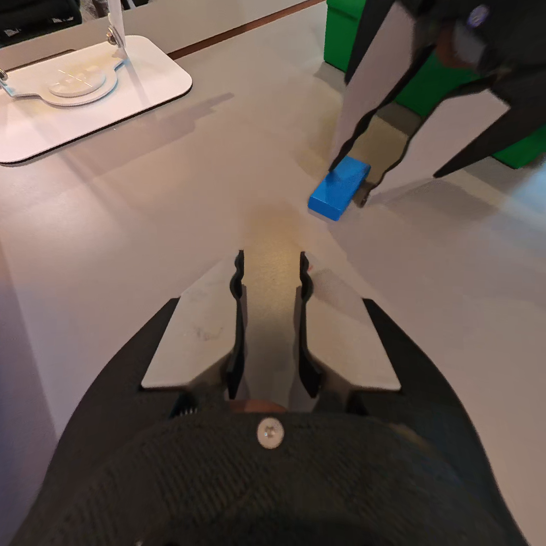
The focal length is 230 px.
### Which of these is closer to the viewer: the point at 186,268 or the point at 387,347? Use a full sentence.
Of the point at 186,268 and the point at 387,347, the camera is closer to the point at 387,347.

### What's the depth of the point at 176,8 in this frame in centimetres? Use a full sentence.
From the lens, the point at 176,8 is about 36.7 centimetres away.

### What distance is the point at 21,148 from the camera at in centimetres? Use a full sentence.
The point at 21,148 appears at a camera distance of 22.9 centimetres.

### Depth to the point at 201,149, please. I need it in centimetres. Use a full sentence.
The estimated depth of the point at 201,149 from the camera is 23.6 centimetres.

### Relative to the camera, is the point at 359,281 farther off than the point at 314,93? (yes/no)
No.

